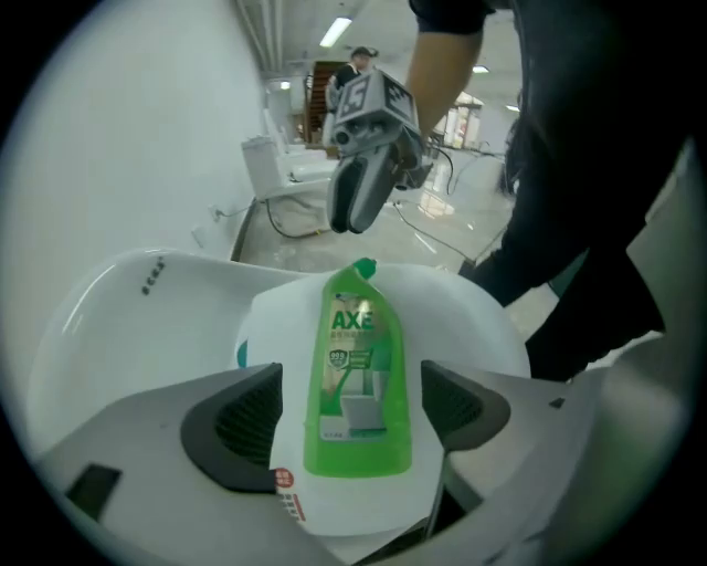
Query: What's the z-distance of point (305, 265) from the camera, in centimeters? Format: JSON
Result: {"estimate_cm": 139.0}
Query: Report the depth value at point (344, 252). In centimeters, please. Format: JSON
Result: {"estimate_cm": 149.9}
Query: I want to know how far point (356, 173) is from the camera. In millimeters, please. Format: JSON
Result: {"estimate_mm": 180}
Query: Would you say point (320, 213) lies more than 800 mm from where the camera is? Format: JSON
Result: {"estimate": true}
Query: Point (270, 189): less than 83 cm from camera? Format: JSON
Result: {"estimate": false}
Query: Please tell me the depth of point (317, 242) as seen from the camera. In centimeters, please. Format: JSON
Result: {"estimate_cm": 156.4}
